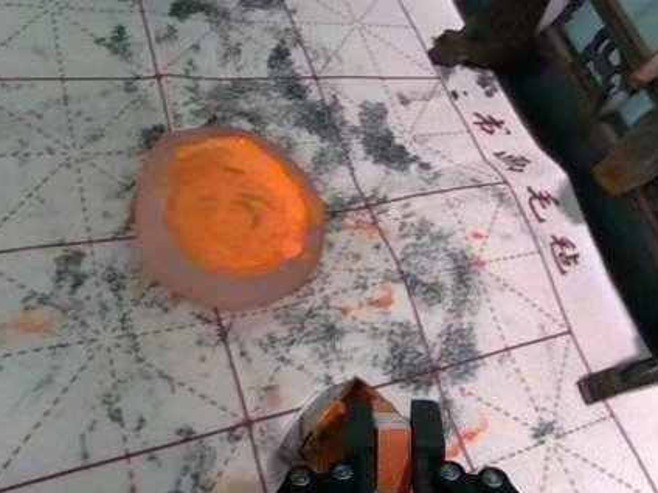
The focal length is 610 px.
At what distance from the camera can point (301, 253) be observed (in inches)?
11.86

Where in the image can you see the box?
[318, 430]

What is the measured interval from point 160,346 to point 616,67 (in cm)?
29.8

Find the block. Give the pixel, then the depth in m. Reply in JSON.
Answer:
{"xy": [394, 455], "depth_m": 0.149}

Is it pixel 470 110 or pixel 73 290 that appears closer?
pixel 73 290

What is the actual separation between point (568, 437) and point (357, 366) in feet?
0.392

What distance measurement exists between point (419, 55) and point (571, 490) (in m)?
0.298

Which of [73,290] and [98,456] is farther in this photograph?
[73,290]

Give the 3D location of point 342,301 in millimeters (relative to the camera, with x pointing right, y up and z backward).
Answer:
(7, -28, -310)

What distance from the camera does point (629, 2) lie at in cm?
46.4

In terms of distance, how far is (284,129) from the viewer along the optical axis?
360mm

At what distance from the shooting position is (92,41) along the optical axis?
345 mm

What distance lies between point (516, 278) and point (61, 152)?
0.253 metres

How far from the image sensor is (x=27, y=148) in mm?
300

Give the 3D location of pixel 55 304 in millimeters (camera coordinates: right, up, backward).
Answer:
(-116, -25, -267)

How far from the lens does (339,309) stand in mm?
308

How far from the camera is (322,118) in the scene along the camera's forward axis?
373mm

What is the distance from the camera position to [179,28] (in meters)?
0.370

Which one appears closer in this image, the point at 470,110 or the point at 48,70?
the point at 48,70
